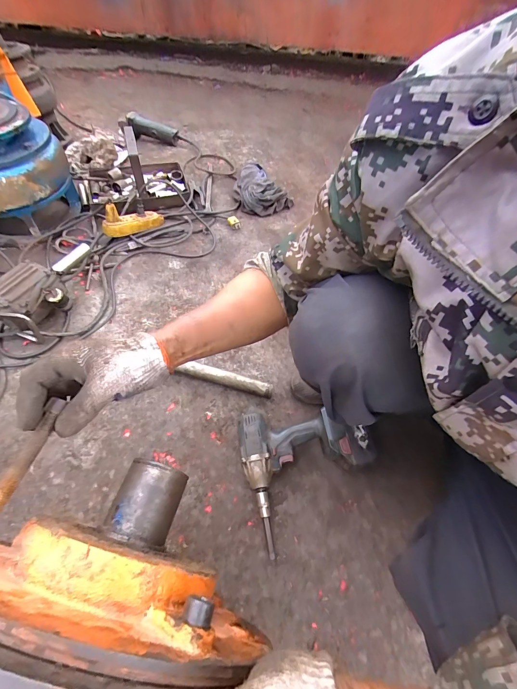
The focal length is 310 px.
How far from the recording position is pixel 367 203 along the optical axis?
246 mm

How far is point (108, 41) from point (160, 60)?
366 mm

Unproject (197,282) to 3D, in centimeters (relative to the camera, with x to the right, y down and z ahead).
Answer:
(-16.9, -17.1, 85.9)

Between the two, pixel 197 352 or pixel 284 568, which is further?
pixel 284 568

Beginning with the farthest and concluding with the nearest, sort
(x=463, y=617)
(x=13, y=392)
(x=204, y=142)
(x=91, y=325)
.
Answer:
1. (x=204, y=142)
2. (x=91, y=325)
3. (x=13, y=392)
4. (x=463, y=617)

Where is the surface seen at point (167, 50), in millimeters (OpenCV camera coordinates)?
(-417, -1343, 1428)

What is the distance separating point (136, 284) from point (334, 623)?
831mm

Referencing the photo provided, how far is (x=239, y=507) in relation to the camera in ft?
1.848

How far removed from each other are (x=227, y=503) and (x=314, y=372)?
37.1 centimetres

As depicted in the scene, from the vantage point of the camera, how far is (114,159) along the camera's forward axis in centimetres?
115.1

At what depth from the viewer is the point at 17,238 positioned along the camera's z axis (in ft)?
2.975

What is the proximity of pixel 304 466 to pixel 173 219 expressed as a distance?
832 mm

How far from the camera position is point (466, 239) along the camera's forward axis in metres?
0.170

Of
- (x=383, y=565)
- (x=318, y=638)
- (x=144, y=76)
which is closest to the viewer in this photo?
(x=318, y=638)

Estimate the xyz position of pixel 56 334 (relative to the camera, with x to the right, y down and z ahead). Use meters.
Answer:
(-0.466, -0.023, 0.722)

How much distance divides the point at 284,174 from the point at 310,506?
1.070 m

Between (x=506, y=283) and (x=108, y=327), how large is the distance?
0.777 metres

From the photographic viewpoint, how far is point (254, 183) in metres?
1.043

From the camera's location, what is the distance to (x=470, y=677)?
20.0 centimetres

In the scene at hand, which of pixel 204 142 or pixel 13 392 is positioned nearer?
pixel 13 392

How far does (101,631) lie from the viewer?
21.5 cm

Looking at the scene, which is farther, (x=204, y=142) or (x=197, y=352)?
(x=204, y=142)

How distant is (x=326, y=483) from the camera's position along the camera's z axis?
0.584m
